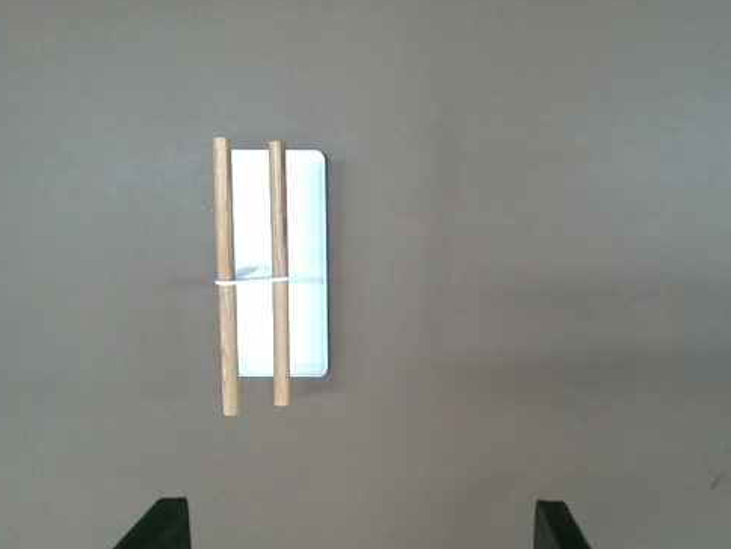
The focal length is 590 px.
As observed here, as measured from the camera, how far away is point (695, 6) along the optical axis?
0.59 m

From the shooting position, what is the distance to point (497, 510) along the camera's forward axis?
0.65 metres

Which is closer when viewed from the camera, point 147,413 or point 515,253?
point 515,253

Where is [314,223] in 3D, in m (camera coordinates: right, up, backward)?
(-0.052, 0.053, -0.625)

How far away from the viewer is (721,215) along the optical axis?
60.7cm

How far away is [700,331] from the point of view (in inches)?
24.40

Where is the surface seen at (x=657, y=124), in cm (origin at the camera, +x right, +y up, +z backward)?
(30.5, 15.6, -60.3)

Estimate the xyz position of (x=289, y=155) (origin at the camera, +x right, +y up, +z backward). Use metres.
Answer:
(-0.078, 0.122, -0.620)

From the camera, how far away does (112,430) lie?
66.8 cm

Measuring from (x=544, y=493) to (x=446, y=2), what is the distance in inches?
21.34

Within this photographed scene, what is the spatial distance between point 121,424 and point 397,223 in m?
0.39

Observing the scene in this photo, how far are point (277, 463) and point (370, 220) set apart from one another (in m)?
0.29

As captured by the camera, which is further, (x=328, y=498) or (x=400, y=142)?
(x=328, y=498)

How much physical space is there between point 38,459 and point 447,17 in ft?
2.17

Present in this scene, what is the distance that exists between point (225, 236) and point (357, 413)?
0.840 ft

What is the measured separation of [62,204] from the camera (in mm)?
647

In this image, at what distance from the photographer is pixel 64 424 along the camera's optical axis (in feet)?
2.20

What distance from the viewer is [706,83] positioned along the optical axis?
1.958 ft

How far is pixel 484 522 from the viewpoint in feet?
2.15

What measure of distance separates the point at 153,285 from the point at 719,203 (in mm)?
616
